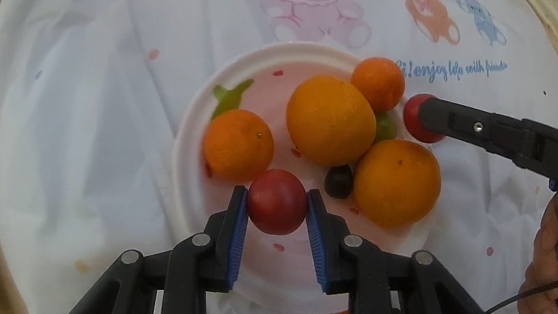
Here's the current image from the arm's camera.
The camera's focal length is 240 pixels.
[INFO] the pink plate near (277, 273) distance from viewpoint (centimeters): 13.5
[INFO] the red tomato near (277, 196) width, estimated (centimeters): 2.8
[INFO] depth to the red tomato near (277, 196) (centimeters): 10.4
